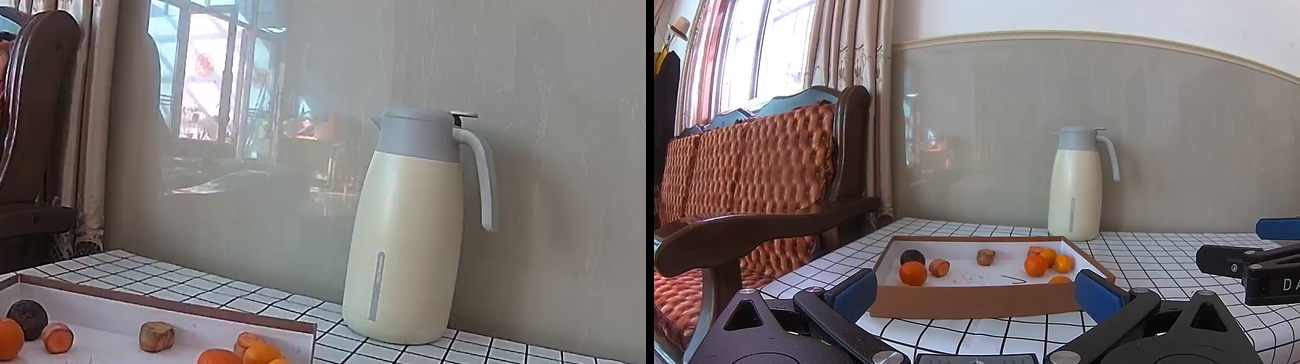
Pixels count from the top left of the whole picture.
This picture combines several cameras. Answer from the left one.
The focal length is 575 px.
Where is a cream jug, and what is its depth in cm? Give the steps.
Location: (405, 226)
Edge pixels: (399, 344), (449, 110)
Size in the image = sqrt((449 - 399)^2 + (344 - 110)^2) = 239 px
Real size ≈ 27.4 cm
Distance = focal length * real size / size in the image = 575 * 27.4 / 239 = 65.9 cm
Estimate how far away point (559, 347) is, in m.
0.69
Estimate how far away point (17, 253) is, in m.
0.86
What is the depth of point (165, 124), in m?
0.93
